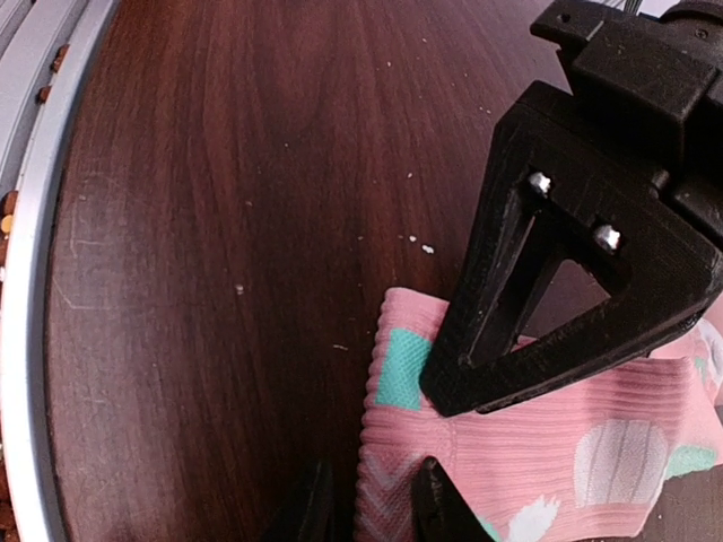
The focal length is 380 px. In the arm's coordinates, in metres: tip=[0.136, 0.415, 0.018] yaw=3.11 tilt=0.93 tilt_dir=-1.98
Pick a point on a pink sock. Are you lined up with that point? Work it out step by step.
Pink sock: pixel (571, 463)
Spot straight below the gripper: (372, 473)
Gap right in the picture ≈ 0.088 m
Gap up in the picture ≈ -0.008 m, ignoring height (the point only appears above the landing spot because of the viewpoint)
Picture right, in the arm's axes = (cos(yaw), sin(yaw)) = (cos(3.11), sin(3.11)) = (-1.000, 0.032)
Picture up, in the arm's axes = (-sin(yaw), cos(yaw)) = (-0.032, -1.000)
Move = gap right × picture right + gap up × picture up = 0.088 × (-1.000, 0.032) + (-0.008) × (-0.032, -1.000) = (-0.088, 0.011) m
New position = tip + move = (0.136, 0.415) + (-0.088, 0.011) = (0.048, 0.426) m
Distance to move = √((-0.088)² + 0.011²) = 0.089 m
Lined up (within 0.02 m)? 0.089 ≥ 0.02, so no
